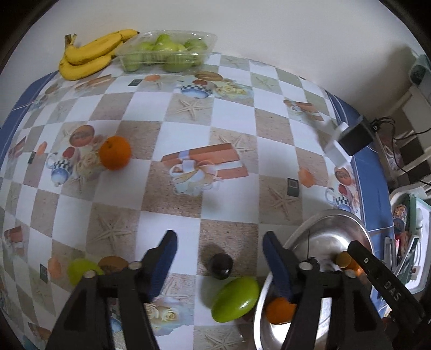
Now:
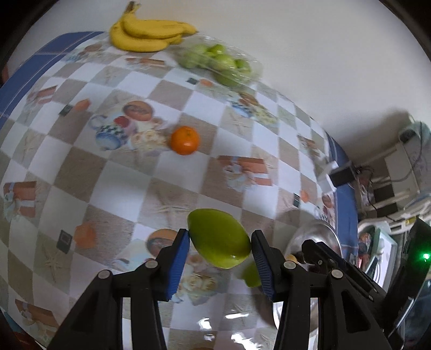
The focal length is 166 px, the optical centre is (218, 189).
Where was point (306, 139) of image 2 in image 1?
[299, 102]
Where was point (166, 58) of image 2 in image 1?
[113, 70]
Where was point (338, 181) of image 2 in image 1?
[353, 147]
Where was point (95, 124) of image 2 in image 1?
[50, 163]
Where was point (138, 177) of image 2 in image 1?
[82, 205]
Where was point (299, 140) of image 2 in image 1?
[288, 105]
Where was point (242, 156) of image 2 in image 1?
[195, 147]
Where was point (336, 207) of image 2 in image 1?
[357, 181]
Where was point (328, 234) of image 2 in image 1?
[348, 224]
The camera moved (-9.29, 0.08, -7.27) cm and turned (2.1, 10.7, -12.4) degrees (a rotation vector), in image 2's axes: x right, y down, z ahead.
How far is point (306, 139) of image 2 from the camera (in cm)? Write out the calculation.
In image 1: (299, 102)
Lens distortion: too large to triangulate
Depth ~ 39.0 cm
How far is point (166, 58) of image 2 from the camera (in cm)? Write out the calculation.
In image 1: (113, 70)
Lens distortion: too large to triangulate
Depth ~ 27.7 cm
